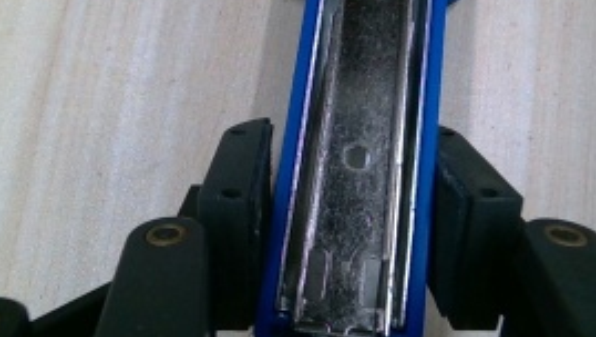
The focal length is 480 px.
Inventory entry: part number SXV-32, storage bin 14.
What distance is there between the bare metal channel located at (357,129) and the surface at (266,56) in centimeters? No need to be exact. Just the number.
4

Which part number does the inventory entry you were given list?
Part number SXV-32

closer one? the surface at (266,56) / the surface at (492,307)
surface at (492,307)

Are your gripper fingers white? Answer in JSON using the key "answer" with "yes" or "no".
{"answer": "no"}

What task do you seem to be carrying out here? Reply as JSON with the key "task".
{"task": "gripping or lining up to grip a blue-edged metal object"}

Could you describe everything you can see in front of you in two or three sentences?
A long object with blue sides and a shiny metal channel along its middle runs from the top of the view to the bottom. Black gripper fingers sit on either side of it, with brass-coloured rings visible at their joints. Behind them is a pale surface with a faint wood-like grain.

